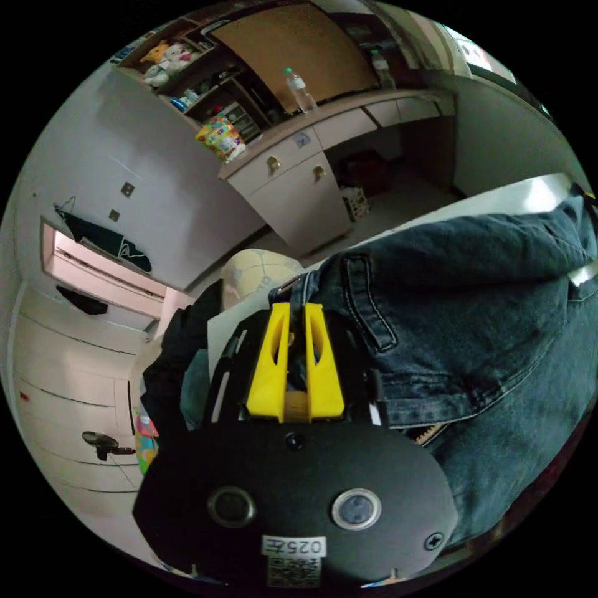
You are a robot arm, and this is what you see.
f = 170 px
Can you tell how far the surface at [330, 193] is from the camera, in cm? approx. 103.6 centimetres
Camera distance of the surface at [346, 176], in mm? approx. 1343 millimetres
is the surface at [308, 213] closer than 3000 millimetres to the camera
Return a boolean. true
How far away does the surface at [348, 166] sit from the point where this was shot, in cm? approx. 128.6 centimetres
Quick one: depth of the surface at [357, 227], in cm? approx. 142.0 centimetres
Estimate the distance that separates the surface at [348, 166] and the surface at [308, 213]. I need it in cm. approx. 75.0 centimetres
